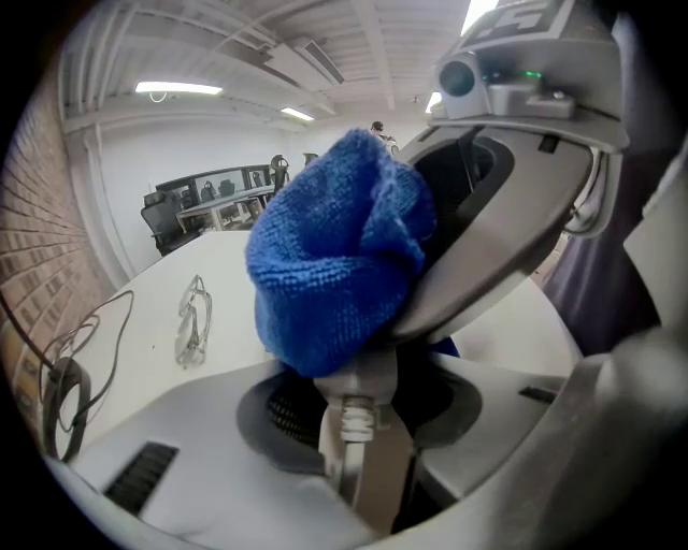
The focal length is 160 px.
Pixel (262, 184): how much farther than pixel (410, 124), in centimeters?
65.3 cm

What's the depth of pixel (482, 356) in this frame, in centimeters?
10.1 cm

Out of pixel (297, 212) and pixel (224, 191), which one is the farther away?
pixel (224, 191)

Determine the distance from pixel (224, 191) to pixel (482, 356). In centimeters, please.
476.4 cm

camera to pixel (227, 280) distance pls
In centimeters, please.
19.6 cm

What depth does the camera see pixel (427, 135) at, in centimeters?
9.2 cm

